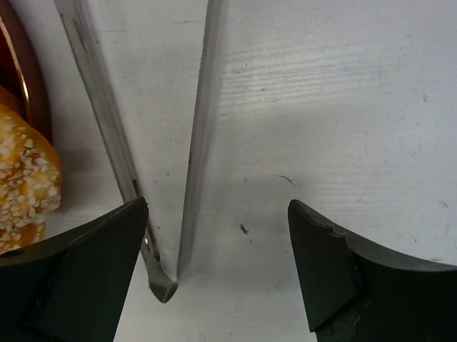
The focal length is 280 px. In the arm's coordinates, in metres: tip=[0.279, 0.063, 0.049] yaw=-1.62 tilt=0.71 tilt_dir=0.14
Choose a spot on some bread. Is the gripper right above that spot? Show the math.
Bread: pixel (31, 171)
Where the gripper would land: (228, 189)
Error right in the picture ≈ -0.082 m
Error up in the picture ≈ 0.021 m
Picture right, in the arm's axes = (cos(yaw), sin(yaw)) = (cos(-1.62), sin(-1.62)) = (-0.049, -0.999)
Picture up, in the arm's axes = (-sin(yaw), cos(yaw)) = (0.999, -0.049)
Move = error right × picture right + error up × picture up = -0.082 × (-0.049, -0.999) + 0.021 × (0.999, -0.049) = (0.025, 0.081) m
New position = tip + move = (0.279, 0.063) + (0.025, 0.081) = (0.304, 0.144) m
Distance to move = √(0.025² + 0.081²) = 0.085 m
Lined up (within 0.02 m)? 0.085 ≥ 0.02, so no
